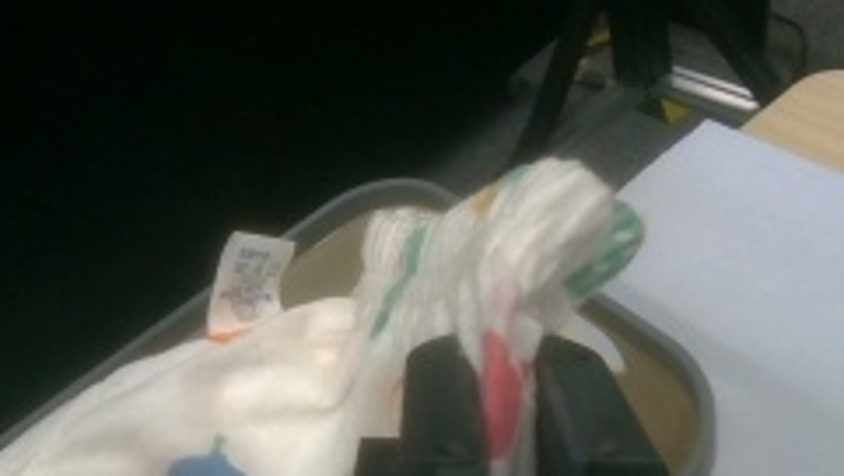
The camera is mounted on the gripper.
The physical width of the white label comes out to 1.6 centimeters.
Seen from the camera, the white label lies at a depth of 18.1 centimeters.
